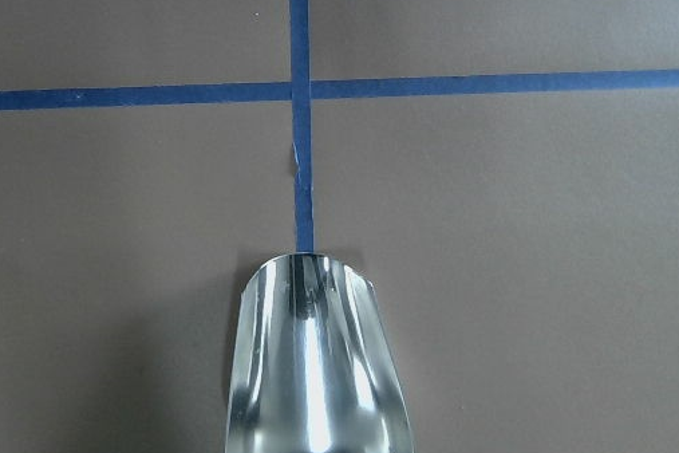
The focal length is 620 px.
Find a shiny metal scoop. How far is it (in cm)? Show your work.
Pixel: (319, 424)
Endpoints: (232, 373), (395, 373)
Apparent size = 395 - 232 = 163 px
True size ≈ 8.8 cm
Distance from the camera = focal length · true size / apparent size = 620 · 8.8 / 163 = 33.5 cm
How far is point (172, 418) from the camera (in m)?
0.346
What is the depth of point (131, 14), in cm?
32.7
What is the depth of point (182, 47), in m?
0.330
